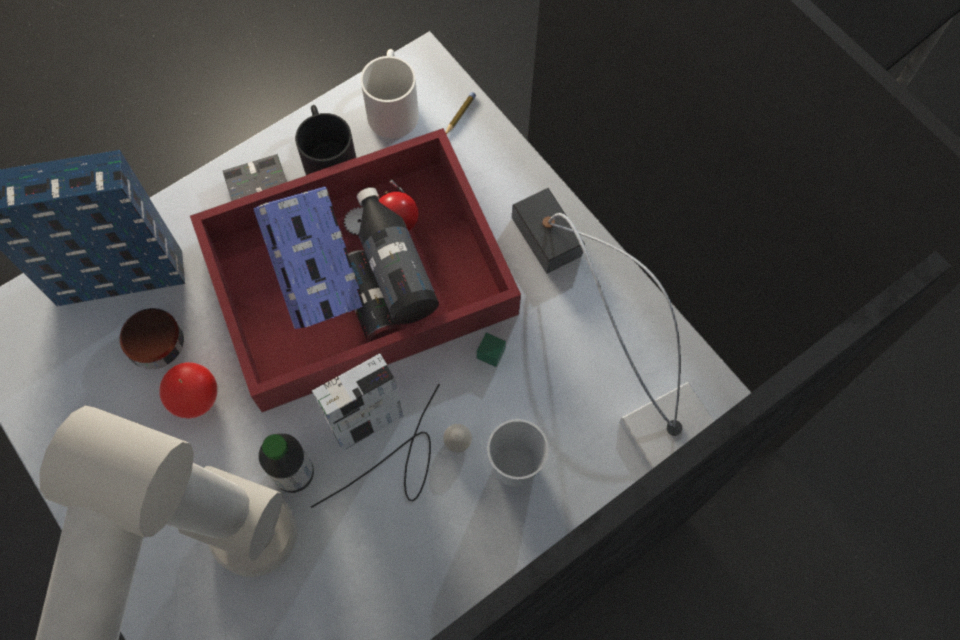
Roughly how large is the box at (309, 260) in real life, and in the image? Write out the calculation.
Physical size ≈ 17.6 cm
Endpoints: (289, 197), (329, 318)
Size in pixels = √((329 − 289)² + (318 − 197)²) = 127 px
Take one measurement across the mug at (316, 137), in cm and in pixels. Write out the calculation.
Physical size ≈ 8.5 cm
Endpoints: (296, 144), (348, 127)
Size in pixels = √((348 − 296)² + (144 − 127)²) = 55 px
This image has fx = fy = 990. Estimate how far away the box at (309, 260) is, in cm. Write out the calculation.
Distance = focal length × physical size ÷ size in pixels = 990 × 17.6 ÷ 127 = 137.2 cm
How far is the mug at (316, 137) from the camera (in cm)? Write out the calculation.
Distance = focal length × physical size ÷ size in pixels = 990 × 8.5 ÷ 55 = 153.0 cm
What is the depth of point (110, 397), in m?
1.417
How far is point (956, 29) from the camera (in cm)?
255.7
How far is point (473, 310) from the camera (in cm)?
139.0
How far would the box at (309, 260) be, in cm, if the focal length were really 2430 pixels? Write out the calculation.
Distance = focal length × physical size ÷ size in pixels = 2430 × 17.6 ÷ 127 = 336.8 cm
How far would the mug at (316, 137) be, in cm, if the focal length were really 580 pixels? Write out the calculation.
Distance = focal length × physical size ÷ size in pixels = 580 × 8.5 ÷ 55 = 89.6 cm
